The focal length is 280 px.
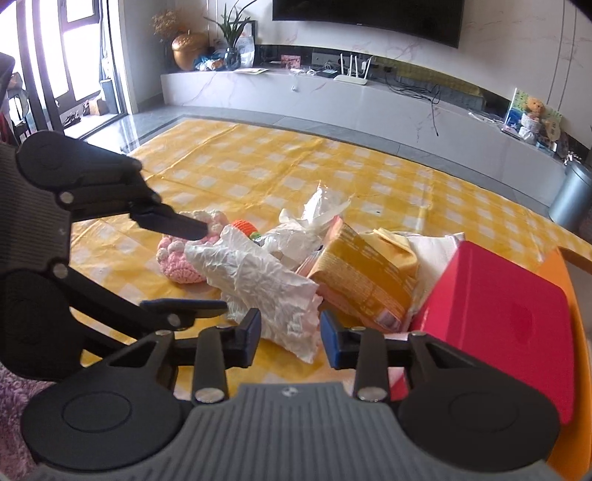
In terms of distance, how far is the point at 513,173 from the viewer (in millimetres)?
1223

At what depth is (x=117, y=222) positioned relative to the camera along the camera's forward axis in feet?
1.16

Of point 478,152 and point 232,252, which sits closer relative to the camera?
point 232,252

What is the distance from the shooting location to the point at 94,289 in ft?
0.30

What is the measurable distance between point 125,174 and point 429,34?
68.70 inches

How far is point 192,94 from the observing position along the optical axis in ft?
6.16

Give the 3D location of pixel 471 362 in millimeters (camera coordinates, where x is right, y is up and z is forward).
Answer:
(52, -33, 64)

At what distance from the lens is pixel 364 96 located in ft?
4.61

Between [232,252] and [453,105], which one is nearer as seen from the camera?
[232,252]

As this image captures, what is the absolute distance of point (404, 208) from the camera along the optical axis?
0.39 m

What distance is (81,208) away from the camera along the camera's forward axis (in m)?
0.10

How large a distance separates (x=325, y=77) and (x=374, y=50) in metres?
0.39

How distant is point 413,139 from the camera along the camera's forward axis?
1433 mm

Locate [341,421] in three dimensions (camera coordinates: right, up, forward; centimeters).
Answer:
(1.0, -3.5, 4.8)

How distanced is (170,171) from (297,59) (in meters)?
1.70

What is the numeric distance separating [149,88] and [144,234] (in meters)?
2.41

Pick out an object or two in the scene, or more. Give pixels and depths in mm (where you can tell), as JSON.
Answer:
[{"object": "long white marble-look console", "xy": [370, 107], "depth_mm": 1431}, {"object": "dark television", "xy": [370, 14]}]

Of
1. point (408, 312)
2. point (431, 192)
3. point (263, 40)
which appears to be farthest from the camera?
point (263, 40)
